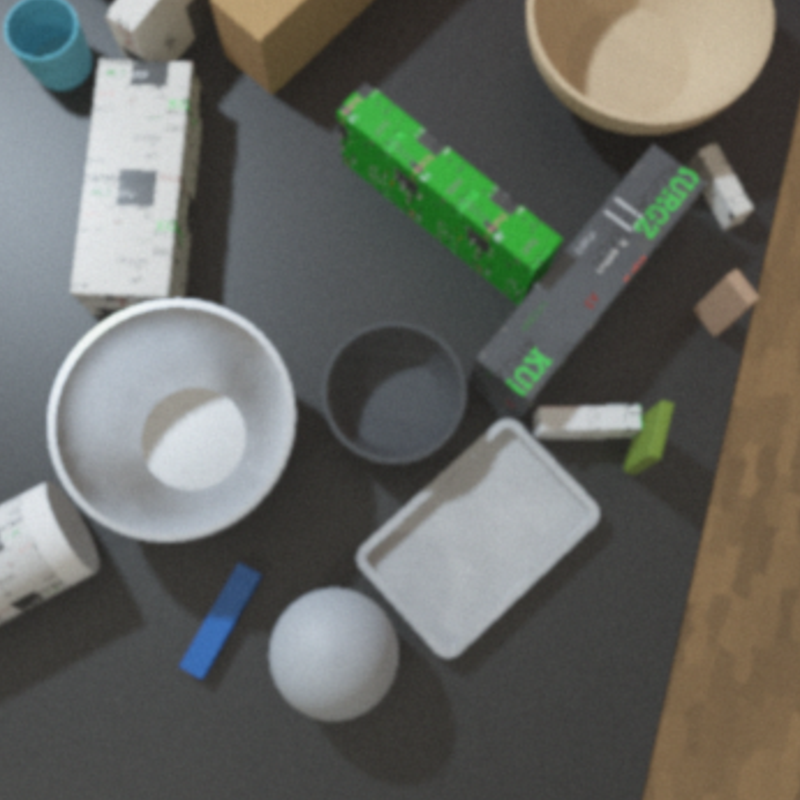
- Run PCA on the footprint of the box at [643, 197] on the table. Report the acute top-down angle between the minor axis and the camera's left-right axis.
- 36 deg.
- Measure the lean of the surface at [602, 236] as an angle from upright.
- 90 deg.
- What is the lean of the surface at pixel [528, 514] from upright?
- 90 deg.
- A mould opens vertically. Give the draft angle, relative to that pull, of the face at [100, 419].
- 35 deg.
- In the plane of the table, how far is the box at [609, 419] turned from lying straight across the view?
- 1 deg.
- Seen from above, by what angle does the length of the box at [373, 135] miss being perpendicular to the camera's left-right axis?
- 52 deg.
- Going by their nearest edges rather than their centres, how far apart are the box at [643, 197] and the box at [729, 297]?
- 44 mm.
